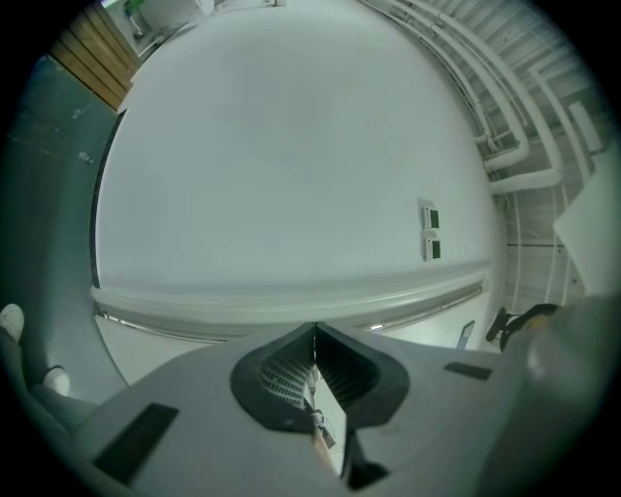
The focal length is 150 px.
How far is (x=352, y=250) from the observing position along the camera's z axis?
40.4 cm

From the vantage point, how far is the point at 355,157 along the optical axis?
0.408m

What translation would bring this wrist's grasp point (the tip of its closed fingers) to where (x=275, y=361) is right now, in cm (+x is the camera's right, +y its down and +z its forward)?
(-2.7, 0.5, -4.6)

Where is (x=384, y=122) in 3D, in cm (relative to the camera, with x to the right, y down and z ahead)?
(28.1, -49.5, 42.9)

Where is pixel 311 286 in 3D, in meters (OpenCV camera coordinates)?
(-0.002, 0.100, 0.383)

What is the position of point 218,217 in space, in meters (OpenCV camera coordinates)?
(-0.247, -0.084, 0.344)

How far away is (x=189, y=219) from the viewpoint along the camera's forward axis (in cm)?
32.9

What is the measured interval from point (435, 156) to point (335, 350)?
816 mm

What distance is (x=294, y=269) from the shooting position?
376mm

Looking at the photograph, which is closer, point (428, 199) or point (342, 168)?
point (342, 168)

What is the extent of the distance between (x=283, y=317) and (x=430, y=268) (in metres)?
0.531

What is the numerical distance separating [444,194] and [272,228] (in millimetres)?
701

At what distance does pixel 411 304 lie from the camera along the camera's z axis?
418mm

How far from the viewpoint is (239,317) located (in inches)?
13.30

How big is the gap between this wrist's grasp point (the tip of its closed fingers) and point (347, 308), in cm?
30.9

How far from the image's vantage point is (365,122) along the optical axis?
41.5 cm

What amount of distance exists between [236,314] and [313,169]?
0.447m

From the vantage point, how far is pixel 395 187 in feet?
1.414

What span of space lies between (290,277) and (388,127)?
65.2cm

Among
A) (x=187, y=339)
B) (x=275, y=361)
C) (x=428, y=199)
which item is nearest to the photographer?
(x=275, y=361)

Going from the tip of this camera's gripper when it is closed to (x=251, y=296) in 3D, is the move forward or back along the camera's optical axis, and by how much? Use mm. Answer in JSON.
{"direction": "forward", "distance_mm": 243}

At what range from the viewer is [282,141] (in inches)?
14.59

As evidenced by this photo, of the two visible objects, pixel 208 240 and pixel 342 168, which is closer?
pixel 208 240

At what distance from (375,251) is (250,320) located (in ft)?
1.311

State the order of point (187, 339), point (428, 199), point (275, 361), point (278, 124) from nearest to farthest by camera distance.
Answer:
point (275, 361), point (187, 339), point (278, 124), point (428, 199)

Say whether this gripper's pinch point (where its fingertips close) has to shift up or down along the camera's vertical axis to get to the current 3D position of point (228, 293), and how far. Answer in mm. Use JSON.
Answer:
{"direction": "down", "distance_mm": 63}

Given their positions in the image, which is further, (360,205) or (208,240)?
(360,205)
